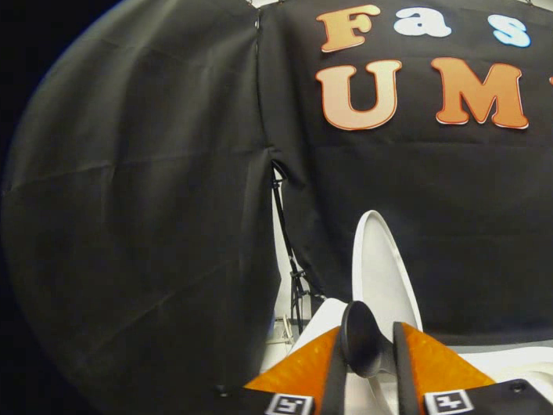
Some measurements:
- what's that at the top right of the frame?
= Those are cut-out letters fixed to the dark backdrop.
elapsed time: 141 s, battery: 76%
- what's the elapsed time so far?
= The elapsed time is 141 s.
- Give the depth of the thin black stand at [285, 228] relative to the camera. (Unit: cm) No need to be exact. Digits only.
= 125
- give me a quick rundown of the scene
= Black cloth hangs across the background, with orange and pale blue letters on the right side and a gap showing a thin black stand. In front, an upright white oval piece rises behind a dark rounded object between two orange gripper fingers. Black-and-white square markers sit at the bottom by the fingers.
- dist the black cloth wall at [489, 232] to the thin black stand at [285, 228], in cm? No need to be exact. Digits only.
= 93
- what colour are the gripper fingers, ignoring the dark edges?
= Orange
